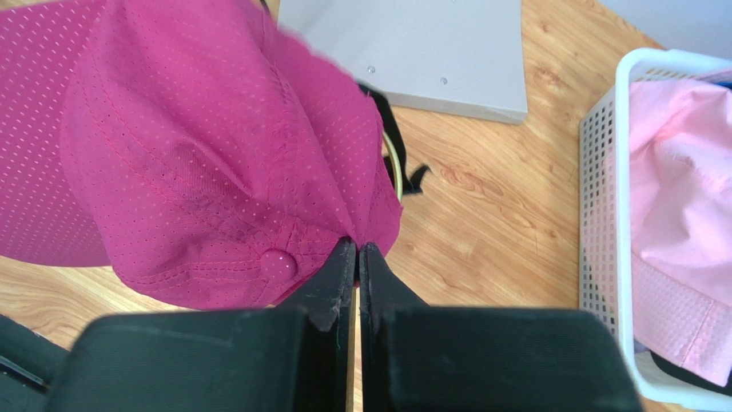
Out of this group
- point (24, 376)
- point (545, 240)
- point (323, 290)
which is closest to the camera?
point (323, 290)

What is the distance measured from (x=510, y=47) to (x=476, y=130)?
119 millimetres

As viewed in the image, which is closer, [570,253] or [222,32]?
[222,32]

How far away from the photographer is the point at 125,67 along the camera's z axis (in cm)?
14.6

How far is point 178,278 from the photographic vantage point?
0.17 m

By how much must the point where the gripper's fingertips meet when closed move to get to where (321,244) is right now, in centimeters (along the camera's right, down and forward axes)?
(-1.5, -0.1, -0.1)

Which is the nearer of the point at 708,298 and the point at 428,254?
the point at 708,298

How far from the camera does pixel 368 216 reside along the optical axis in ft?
0.48

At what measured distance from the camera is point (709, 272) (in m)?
0.30

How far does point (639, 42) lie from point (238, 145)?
2.015 feet

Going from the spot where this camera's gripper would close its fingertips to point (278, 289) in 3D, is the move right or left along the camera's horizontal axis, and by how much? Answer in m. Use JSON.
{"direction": "left", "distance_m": 0.035}

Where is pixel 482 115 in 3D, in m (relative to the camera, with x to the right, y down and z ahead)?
(0.148, -0.108, 0.450)

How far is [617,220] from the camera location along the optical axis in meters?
0.35

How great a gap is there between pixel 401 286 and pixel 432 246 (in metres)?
0.34

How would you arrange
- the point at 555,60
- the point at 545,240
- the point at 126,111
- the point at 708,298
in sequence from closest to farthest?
the point at 126,111 → the point at 708,298 → the point at 545,240 → the point at 555,60

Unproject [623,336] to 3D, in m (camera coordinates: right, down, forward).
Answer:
(0.239, 0.120, 0.333)

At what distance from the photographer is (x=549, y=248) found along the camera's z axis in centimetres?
44.8

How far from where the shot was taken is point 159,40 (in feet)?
0.49

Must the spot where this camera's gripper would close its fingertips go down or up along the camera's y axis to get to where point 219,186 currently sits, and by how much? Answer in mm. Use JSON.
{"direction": "up", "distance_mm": 24}

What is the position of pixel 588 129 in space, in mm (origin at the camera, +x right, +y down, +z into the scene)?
(278, -92, 447)

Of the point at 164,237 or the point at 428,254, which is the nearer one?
the point at 164,237

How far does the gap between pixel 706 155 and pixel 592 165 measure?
115 millimetres

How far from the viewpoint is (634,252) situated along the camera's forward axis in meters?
0.35

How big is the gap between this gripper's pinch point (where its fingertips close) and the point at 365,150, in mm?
40

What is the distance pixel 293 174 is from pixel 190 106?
0.05m

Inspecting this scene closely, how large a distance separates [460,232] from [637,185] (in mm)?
184

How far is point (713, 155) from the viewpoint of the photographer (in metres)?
0.32
